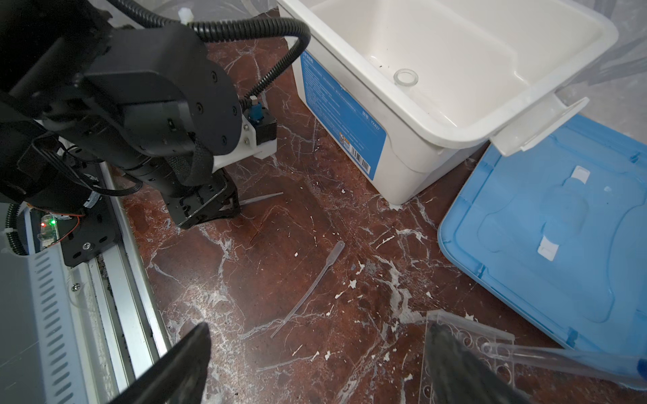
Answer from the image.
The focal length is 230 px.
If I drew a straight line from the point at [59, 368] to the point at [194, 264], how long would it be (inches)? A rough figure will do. 7 inches
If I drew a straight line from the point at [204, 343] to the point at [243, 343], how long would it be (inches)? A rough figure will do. 8 inches
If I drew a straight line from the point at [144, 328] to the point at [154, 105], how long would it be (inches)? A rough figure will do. 11 inches
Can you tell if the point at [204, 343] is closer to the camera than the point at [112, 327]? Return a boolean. true
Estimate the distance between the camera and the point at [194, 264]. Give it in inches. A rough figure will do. 12 inches
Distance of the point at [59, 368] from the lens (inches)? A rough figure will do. 10 inches
